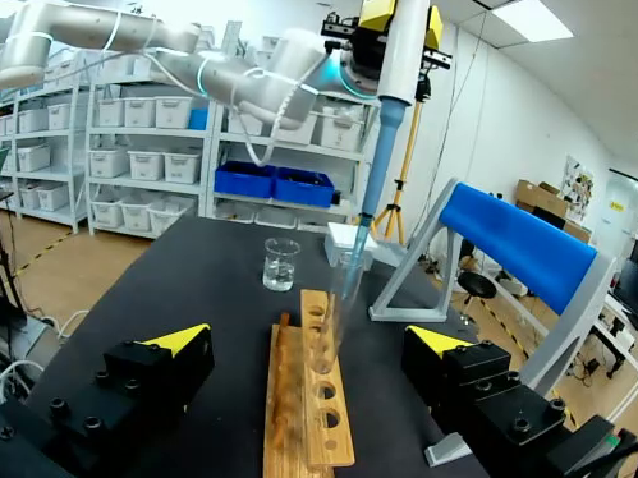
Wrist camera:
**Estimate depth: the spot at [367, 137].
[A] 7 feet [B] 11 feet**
A

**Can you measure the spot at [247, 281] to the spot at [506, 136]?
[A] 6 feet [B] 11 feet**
B

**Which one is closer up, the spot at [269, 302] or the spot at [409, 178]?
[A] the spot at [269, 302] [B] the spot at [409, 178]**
A

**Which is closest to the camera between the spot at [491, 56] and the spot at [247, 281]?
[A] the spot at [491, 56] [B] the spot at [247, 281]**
B

